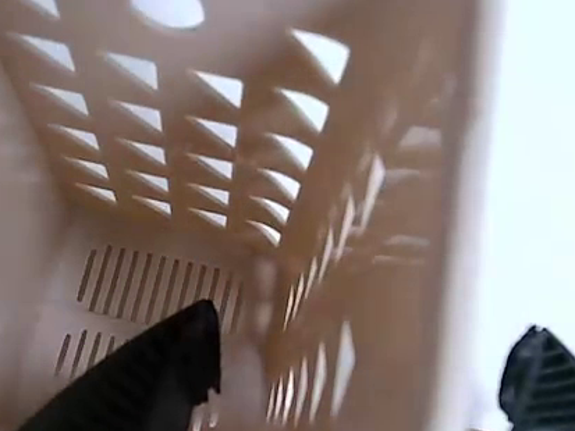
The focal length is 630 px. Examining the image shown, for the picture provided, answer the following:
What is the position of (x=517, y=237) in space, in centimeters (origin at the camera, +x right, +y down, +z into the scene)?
(7.6, 0.7, 21.9)

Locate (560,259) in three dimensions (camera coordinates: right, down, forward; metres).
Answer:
(0.091, 0.015, 0.221)

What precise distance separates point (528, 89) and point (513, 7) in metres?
0.027

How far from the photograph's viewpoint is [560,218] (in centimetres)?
22.0

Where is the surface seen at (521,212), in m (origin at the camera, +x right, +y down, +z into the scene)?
(0.077, -0.001, 0.219)

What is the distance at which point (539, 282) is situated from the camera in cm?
22.0

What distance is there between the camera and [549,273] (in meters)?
0.220

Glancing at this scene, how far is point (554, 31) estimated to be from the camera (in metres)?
0.217

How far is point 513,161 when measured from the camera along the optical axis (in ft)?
0.715

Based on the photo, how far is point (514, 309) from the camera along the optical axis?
22.0 centimetres

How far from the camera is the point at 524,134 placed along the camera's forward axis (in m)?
0.218

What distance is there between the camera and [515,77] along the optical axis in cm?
21.7

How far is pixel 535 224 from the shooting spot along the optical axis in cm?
21.9
